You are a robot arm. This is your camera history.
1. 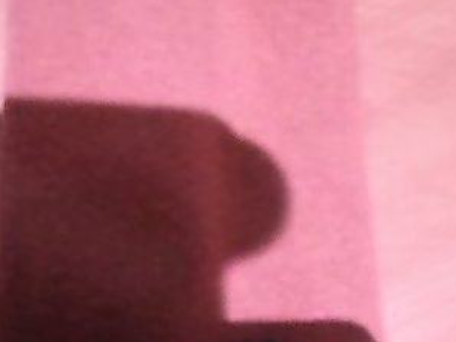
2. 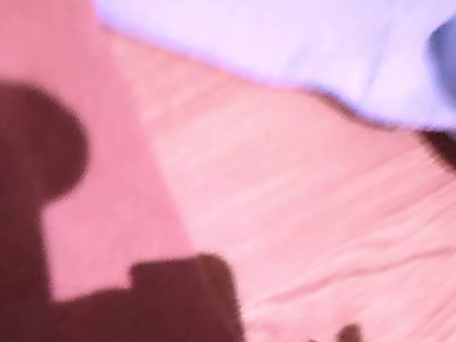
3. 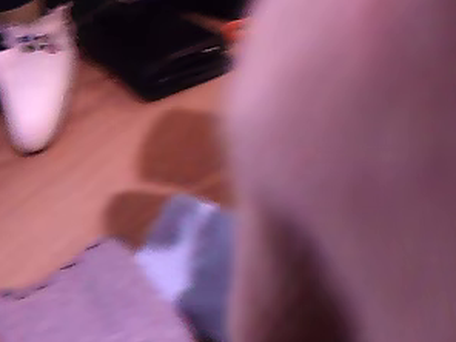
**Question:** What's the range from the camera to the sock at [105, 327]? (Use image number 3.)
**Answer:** Roughly 13.4 inches

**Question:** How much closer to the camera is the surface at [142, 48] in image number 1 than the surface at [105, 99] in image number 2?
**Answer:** 2.2 inches

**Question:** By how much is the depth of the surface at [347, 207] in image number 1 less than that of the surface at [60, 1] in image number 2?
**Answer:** 2.2 inches

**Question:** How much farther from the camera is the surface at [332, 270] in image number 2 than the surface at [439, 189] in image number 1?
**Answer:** 2.2 inches

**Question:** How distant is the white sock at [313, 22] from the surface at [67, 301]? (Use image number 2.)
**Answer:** Roughly 4.3 inches

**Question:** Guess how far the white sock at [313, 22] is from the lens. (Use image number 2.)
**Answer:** Roughly 8.4 inches

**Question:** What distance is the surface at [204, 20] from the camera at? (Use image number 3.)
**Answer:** Roughly 24.7 inches

